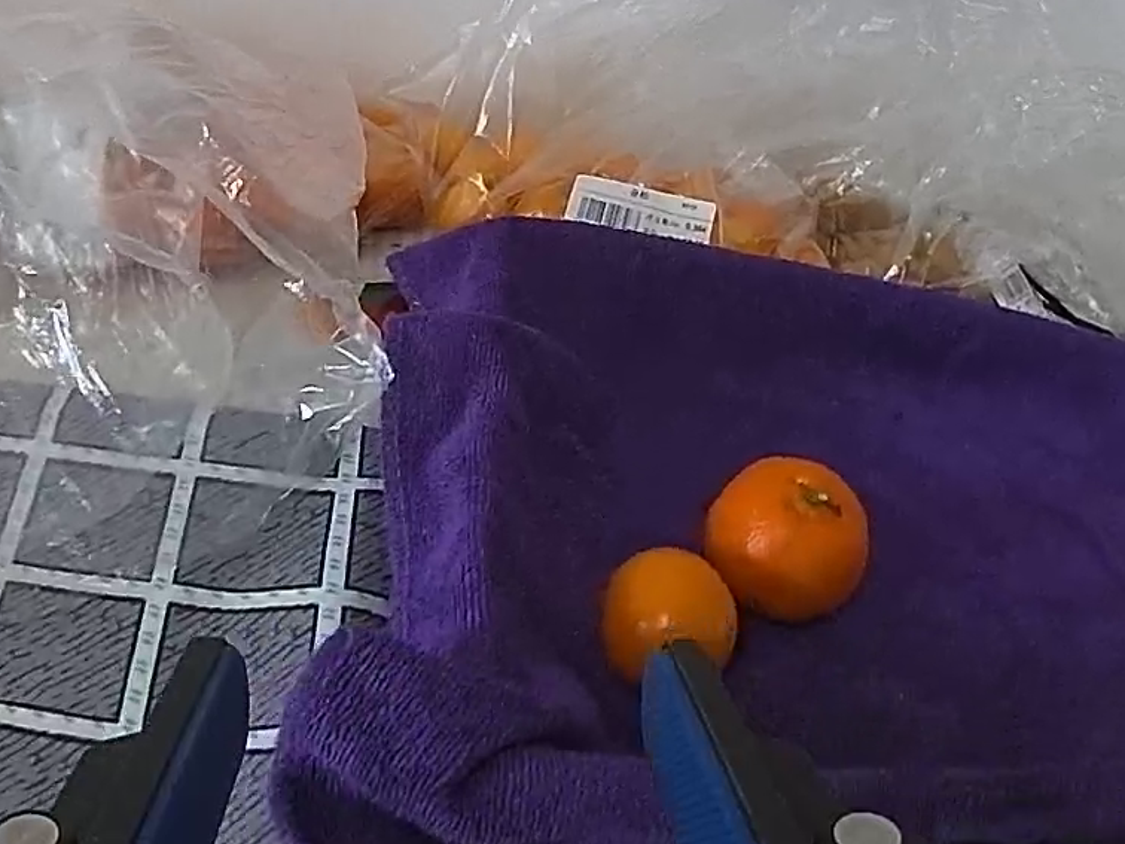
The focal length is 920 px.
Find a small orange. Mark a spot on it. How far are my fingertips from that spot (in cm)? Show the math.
Where the fingertips would meet: at (443, 664), depth ≈ 13.1 cm
Small orange: at (662, 599), depth ≈ 19.3 cm
Forward = object depth - fingertip depth = 19.3 - 13.1 = 6.2 cm
Right of the fingertips ≈ 4.8 cm
Down from the fingertips ≈ 0.3 cm
Straight-line distance = √(forward² + right² + down²) = √(6.2² + 4.8² + 0.3²) = 7.8 cm
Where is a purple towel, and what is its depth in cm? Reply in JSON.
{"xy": [1018, 685], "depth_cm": 21.1}
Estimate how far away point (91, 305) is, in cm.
25.4
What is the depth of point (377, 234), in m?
0.364
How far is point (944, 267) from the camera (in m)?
0.339
